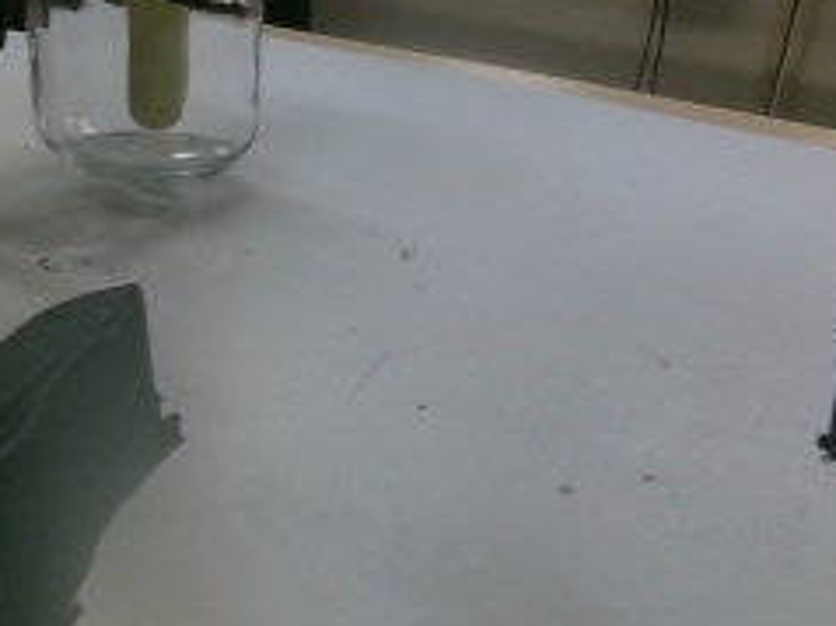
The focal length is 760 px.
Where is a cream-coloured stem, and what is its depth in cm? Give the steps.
Pixel: (155, 19)
Endpoints: (131, 62), (187, 62)
Span in the image = 187 − 131 = 56 px
Real span ≈ 2.0 cm
Distance from the camera = focal length × real span / span in the image = 760 × 2.0 / 56 = 27.1 cm
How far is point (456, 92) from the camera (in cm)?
45.5
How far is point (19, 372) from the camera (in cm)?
7.1
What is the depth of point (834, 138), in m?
0.478
